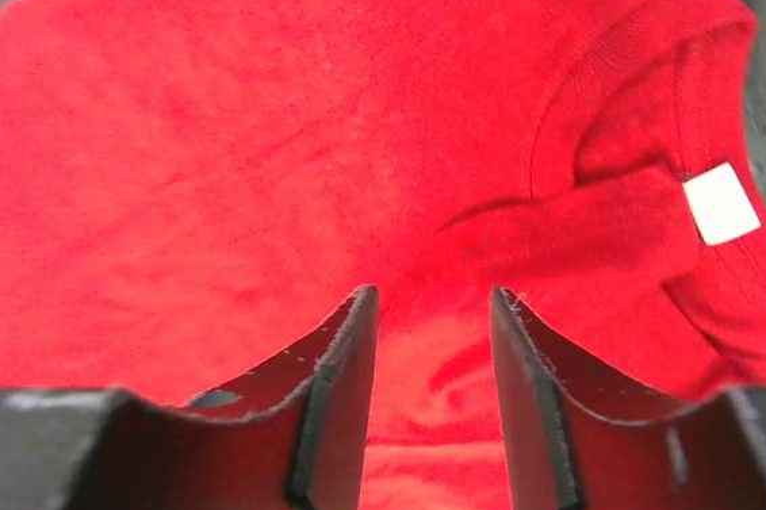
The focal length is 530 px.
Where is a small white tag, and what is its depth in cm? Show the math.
Pixel: (723, 211)
Endpoints: (703, 173), (736, 239)
Apparent size = √((736 - 703)² + (239 - 173)²) = 74 px
Real size ≈ 2.8 cm
Depth = focal length × real size / apparent size = 530 × 2.8 / 74 = 20.1 cm
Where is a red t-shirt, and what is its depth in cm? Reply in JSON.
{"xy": [275, 107], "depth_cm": 25.8}
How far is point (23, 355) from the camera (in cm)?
35.7
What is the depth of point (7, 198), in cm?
32.1
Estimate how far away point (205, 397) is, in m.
0.077
